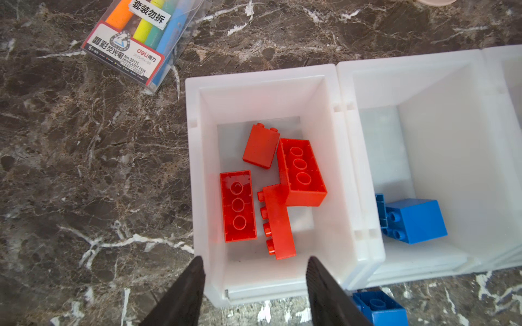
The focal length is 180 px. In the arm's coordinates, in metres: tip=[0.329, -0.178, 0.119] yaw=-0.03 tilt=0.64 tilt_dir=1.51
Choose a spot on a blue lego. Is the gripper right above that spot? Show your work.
Blue lego: at (383, 311)
Spot straight below the gripper: (250, 234)
Offset right in the image: about 0.122 m
Offset up in the image: about -0.063 m
Image right, in the arm's axes = (cos(yaw), sin(yaw)) = (cos(-0.03), sin(-0.03)) = (1.000, -0.030)
Image up, in the arm's axes = (-sin(yaw), cos(yaw)) = (0.030, 1.000)
Move = offset right * image right + offset up * image up = 0.122 * (1.000, -0.030) + (-0.063) * (0.030, 1.000) = (0.120, -0.067) m
Target = tip + move = (0.329, -0.178) + (0.120, -0.067) = (0.449, -0.245) m
Length of the move = sqrt(0.120^2 + (-0.067)^2) = 0.137 m
Lined up (within 0.02 m)? 0.137 >= 0.02, so no
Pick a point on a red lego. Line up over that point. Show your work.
Red lego: at (236, 181)
Spot straight below the gripper: (250, 234)
Offset right in the image: about -0.013 m
Offset up in the image: about 0.049 m
Image right, in the arm's axes = (cos(yaw), sin(yaw)) = (cos(-0.03), sin(-0.03)) = (1.000, -0.030)
Image up, in the arm's axes = (-sin(yaw), cos(yaw)) = (0.030, 1.000)
Move = offset right * image right + offset up * image up = -0.013 * (1.000, -0.030) + 0.049 * (0.030, 1.000) = (-0.012, 0.049) m
Target = tip + move = (0.329, -0.178) + (-0.012, 0.049) = (0.317, -0.129) m
Length of the move = sqrt((-0.012)^2 + 0.049^2) = 0.050 m
Already lined up (within 0.02 m)? 0.050 >= 0.02, so no
